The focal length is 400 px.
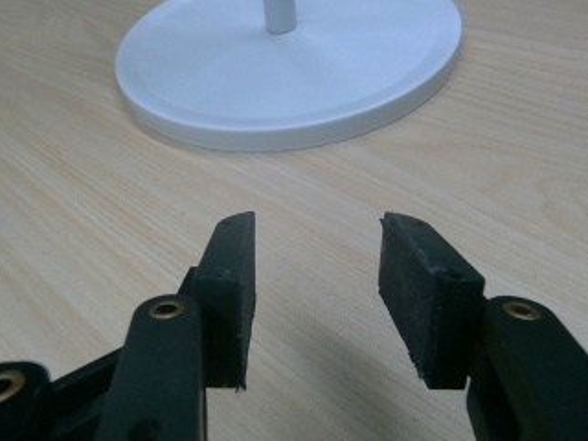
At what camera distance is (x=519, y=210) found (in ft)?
0.509

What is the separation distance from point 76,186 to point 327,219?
4.83 inches

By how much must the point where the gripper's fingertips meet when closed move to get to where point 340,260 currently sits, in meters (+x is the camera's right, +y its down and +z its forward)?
(0.011, 0.008, 0.036)

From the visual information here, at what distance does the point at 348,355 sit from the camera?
0.414 ft

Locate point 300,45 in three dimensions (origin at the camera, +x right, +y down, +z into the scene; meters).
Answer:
(0.004, -0.102, 0.231)

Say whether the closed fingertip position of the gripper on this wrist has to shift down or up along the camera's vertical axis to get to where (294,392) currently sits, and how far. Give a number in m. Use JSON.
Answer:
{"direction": "down", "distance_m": 0.046}

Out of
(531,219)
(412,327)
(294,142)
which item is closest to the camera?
(412,327)

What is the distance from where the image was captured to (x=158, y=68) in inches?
9.09

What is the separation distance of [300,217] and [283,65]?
0.101 metres

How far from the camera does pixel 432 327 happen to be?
0.240 ft

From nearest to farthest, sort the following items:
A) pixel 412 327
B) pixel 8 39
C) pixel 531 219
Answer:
pixel 412 327, pixel 531 219, pixel 8 39

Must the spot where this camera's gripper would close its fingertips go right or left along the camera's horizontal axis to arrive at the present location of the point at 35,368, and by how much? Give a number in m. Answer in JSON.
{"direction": "left", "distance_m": 0.044}

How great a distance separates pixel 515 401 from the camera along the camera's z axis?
5.7 cm

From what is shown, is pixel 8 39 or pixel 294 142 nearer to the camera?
pixel 294 142

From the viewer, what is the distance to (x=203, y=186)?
180mm

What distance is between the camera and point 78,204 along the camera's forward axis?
0.180m

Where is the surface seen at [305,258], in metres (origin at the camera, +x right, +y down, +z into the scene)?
(0.004, 0.014, 0.151)

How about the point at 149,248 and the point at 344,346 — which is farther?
the point at 149,248

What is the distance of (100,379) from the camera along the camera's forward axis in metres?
0.063

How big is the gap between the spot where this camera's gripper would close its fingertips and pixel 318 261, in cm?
3.8

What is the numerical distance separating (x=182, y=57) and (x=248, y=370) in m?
0.189

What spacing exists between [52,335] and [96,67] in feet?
0.638

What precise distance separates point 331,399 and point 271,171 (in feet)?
0.331

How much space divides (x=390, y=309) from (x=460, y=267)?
26mm

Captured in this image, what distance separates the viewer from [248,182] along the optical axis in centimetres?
17.9

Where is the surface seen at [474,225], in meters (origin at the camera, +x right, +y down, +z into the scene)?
(0.069, 0.002, 0.153)
